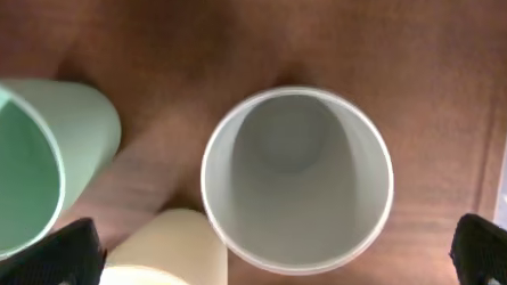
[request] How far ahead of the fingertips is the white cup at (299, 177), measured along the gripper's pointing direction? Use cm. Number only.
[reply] 12
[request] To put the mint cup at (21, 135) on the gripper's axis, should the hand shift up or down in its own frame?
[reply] down
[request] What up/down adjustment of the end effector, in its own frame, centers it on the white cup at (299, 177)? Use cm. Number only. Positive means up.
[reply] -7
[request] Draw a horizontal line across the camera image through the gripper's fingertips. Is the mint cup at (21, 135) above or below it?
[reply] Above.
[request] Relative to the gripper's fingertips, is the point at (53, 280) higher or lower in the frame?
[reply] Lower.
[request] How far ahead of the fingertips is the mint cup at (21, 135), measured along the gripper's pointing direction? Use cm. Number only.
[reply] 12
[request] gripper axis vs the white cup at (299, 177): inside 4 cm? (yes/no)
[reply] No.
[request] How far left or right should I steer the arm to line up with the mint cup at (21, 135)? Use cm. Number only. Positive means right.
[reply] -15
